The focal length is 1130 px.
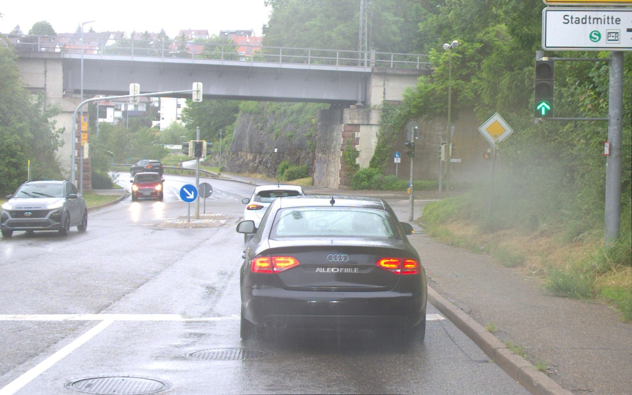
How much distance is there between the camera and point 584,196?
66.9 feet

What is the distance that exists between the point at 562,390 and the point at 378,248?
89.6 inches

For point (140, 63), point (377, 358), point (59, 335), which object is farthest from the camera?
point (140, 63)

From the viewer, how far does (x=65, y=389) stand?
8.40m

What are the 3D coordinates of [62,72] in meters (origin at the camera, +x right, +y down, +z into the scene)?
(-15.82, -7.58, 71.00)

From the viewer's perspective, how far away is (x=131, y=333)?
11375 mm

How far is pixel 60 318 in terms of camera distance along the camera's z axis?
12.5m

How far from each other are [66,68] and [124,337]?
6233 centimetres

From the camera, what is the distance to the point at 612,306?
13.9 m

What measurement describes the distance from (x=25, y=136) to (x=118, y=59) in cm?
1544

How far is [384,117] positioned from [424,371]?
6648 centimetres

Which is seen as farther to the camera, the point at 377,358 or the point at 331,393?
the point at 377,358

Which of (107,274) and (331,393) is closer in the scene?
(331,393)

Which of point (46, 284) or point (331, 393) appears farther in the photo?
point (46, 284)

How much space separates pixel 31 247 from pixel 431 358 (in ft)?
57.7

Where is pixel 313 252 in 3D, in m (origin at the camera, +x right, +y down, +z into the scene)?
(0.00, 0.50, 9.67)

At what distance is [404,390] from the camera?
8885mm

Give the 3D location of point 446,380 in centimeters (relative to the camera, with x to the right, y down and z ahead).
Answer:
(107, 149, 908)

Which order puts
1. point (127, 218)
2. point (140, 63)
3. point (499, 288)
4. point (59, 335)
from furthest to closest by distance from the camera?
point (140, 63)
point (127, 218)
point (499, 288)
point (59, 335)

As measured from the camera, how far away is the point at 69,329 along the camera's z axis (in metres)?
11.6

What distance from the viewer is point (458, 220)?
32641 millimetres

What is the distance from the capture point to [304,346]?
10.5m

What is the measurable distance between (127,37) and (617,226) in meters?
56.5
